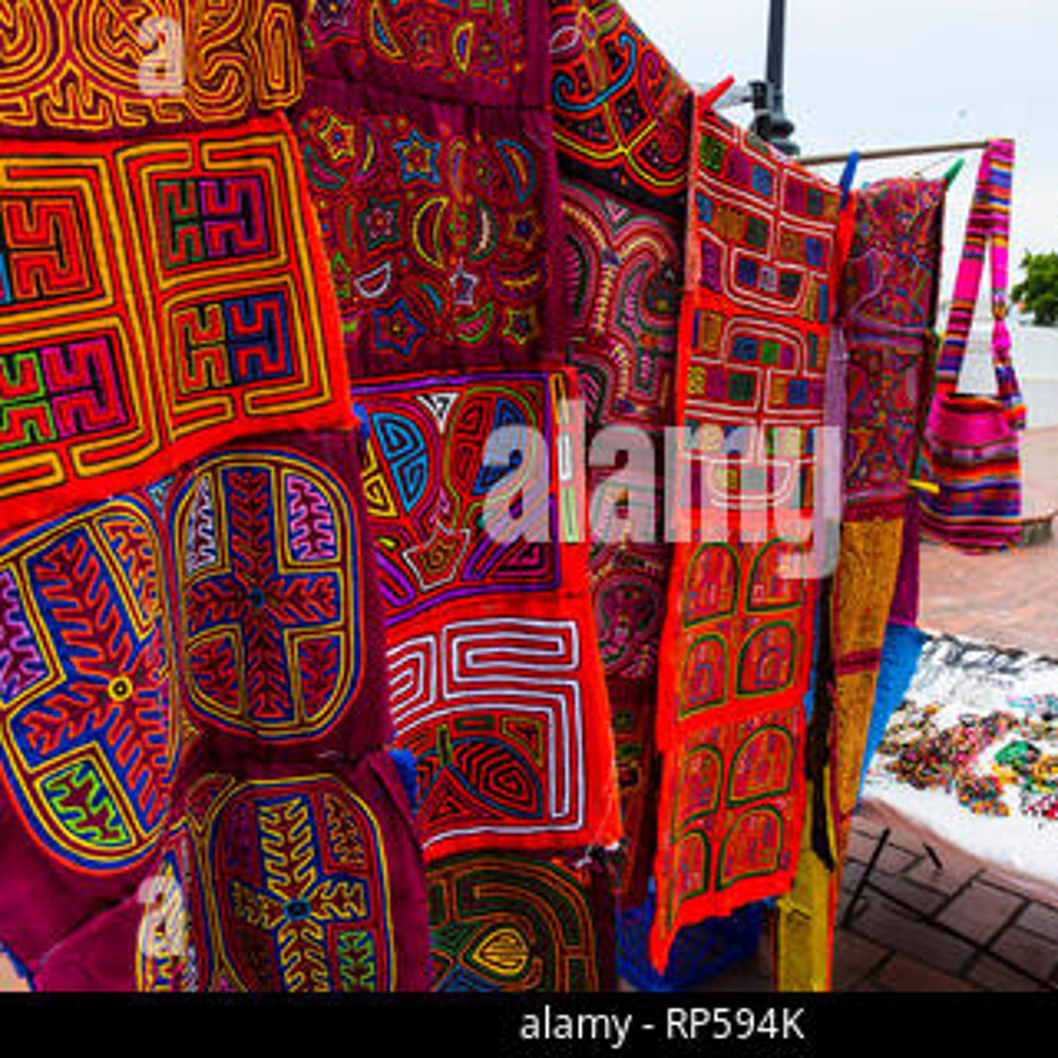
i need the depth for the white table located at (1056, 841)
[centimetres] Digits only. 230.5
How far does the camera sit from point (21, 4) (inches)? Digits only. 41.4
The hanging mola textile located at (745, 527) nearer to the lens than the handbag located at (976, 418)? yes
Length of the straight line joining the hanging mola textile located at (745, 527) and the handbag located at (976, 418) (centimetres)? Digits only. 66.2
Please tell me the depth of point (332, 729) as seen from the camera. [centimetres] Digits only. 133.2
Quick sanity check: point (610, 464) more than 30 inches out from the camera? yes
